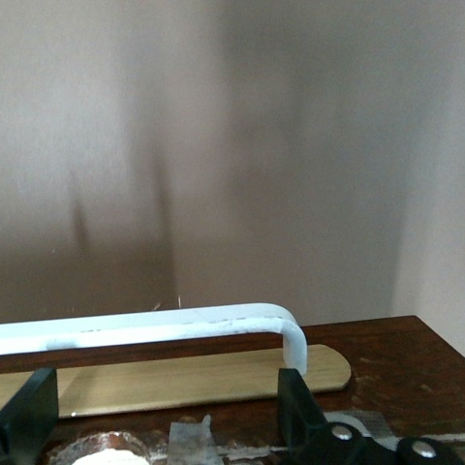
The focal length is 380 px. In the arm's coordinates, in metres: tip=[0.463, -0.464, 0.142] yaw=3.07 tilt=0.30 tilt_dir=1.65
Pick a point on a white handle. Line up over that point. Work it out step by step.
White handle: at (103, 334)
Where the gripper would land: (169, 244)
Offset right in the image ≈ -0.027 m
Offset up in the image ≈ 0.022 m, ignoring height (the point only appears below the landing spot because of the viewpoint)
Image right, in the arm's axes = (cos(yaw), sin(yaw)) = (cos(3.07), sin(3.07)) = (-0.997, 0.072)
Image up, in the arm's axes = (-sin(yaw), cos(yaw)) = (-0.072, -0.997)
Move = offset right * image right + offset up * image up = -0.027 * (-0.997, 0.072) + 0.022 * (-0.072, -0.997) = (0.025, -0.024) m
New position = tip + move = (0.463, -0.464) + (0.025, -0.024) = (0.488, -0.488) m
Length of the move = sqrt(0.025^2 + (-0.024)^2) = 0.035 m
Lined up already (within 0.02 m)? 0.035 >= 0.02, so no
